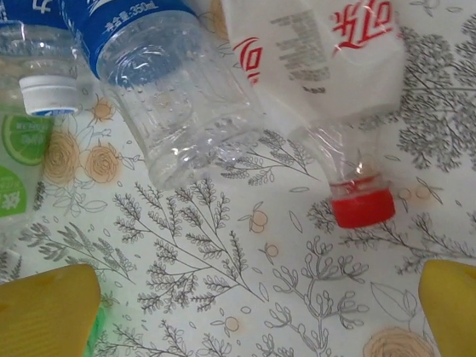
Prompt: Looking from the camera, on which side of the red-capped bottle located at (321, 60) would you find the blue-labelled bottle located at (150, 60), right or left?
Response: left

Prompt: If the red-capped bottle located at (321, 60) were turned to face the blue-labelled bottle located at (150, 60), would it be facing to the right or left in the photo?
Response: left

